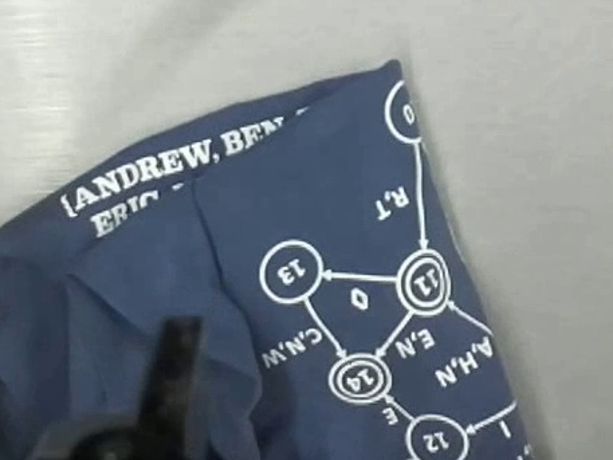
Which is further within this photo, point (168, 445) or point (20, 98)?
point (20, 98)

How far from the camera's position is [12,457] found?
44.9cm

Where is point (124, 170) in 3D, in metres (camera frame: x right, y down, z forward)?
(-0.079, -0.026, 0.425)

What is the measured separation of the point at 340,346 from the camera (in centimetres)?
42.8

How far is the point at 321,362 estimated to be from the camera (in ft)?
1.416

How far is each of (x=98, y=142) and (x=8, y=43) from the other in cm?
5.8

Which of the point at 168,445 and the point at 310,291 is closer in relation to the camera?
the point at 168,445

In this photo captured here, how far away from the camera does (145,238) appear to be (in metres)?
0.417

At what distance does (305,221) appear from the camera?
1.371 feet

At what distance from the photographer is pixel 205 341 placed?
41.3 cm

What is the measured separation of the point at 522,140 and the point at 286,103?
0.106m

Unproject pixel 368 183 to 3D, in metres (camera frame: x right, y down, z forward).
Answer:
(0.026, -0.020, 0.415)

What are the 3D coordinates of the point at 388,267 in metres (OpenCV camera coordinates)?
(0.034, 0.016, 0.416)

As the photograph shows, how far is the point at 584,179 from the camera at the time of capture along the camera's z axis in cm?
44.1

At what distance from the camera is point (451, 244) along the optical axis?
42.9 centimetres

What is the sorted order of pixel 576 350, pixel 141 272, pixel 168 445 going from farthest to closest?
pixel 576 350, pixel 141 272, pixel 168 445

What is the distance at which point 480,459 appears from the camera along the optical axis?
1.412ft

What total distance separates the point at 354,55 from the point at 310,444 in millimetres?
174

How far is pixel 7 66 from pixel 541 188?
0.244 m

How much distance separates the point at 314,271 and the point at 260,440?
0.082m

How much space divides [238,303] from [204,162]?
63mm

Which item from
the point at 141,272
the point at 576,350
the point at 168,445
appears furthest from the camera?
the point at 576,350
